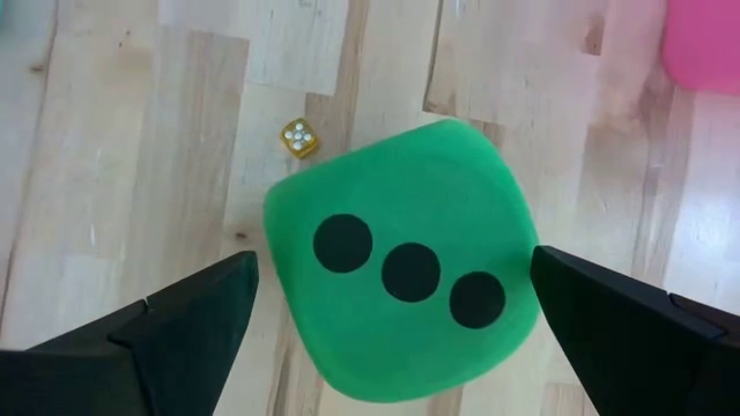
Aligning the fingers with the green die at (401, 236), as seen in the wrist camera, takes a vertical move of 1.2 cm up.
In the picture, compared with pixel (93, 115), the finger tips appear lower.
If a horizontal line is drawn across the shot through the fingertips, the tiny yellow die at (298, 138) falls above it.
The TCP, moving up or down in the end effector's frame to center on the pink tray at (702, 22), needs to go 7.6 cm up.
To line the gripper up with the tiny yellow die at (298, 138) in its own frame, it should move 4.2 cm left and 2.4 cm up.
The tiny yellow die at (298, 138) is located 9.1 cm from the end effector's fingertips.
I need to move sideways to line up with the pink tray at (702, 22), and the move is 16.2 cm right.
